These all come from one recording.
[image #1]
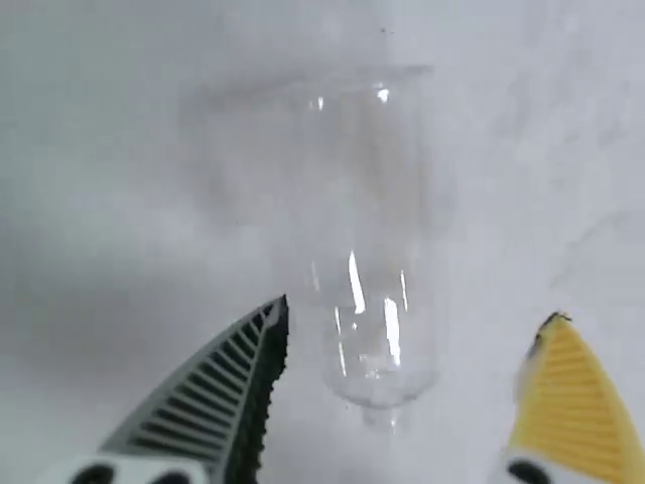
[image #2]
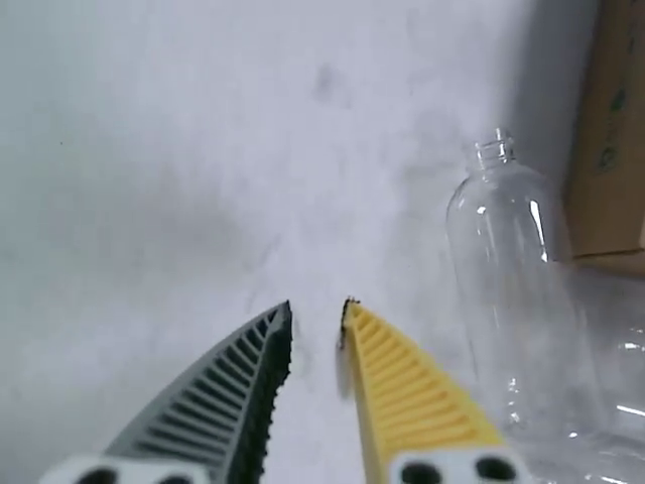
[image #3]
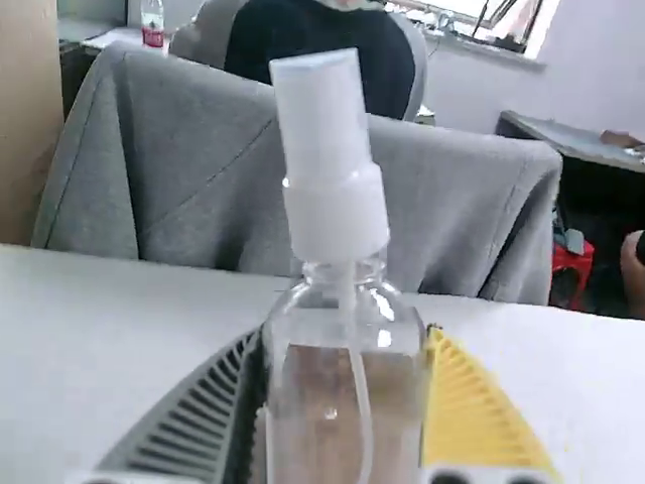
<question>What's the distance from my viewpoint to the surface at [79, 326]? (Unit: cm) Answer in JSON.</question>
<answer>{"result_cm": 36.7}</answer>
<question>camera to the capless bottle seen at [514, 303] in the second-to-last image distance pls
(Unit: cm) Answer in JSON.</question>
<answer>{"result_cm": 18.8}</answer>
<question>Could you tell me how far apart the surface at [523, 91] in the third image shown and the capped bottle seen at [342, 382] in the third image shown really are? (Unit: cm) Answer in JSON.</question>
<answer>{"result_cm": 237.3}</answer>
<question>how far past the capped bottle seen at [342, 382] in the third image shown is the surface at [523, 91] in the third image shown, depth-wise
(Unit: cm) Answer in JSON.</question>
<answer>{"result_cm": 204.4}</answer>
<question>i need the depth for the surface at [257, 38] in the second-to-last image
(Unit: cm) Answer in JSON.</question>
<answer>{"result_cm": 19.4}</answer>
